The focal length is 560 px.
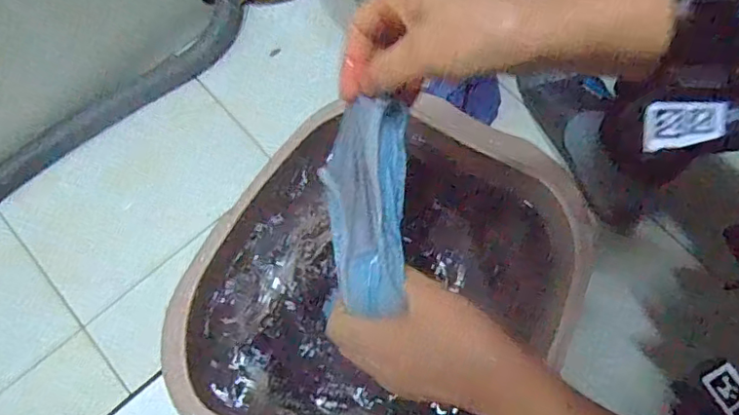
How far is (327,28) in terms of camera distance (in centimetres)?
78.5

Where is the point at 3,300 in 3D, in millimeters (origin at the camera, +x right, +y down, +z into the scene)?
(-439, 112, 675)

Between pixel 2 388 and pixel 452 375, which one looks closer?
pixel 452 375

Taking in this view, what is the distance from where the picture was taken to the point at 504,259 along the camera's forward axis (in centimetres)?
52.6

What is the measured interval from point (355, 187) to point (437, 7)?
0.407 feet

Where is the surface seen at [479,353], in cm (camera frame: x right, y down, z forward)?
(6.2, 8.3, 31.9)

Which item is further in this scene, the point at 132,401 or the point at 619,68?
the point at 132,401

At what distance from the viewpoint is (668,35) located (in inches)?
10.96

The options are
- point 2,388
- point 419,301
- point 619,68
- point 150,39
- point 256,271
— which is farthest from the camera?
point 150,39

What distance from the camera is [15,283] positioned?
68.0 cm

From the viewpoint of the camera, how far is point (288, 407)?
490 mm

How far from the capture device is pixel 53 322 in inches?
26.23

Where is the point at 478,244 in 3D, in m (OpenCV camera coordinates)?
(0.103, 0.035, 0.534)

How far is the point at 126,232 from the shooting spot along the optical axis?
0.702 metres

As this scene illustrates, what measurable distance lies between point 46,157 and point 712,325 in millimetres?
844

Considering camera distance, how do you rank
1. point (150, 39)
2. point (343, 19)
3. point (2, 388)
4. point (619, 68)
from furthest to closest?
point (343, 19), point (150, 39), point (2, 388), point (619, 68)

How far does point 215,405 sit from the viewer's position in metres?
0.480

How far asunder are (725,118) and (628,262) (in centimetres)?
43.8

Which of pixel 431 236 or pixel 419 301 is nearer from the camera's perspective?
pixel 419 301

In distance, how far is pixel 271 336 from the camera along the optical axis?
518 mm

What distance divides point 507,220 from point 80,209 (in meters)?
0.522

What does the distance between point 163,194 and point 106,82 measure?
162 mm

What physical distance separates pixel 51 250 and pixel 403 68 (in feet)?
1.877
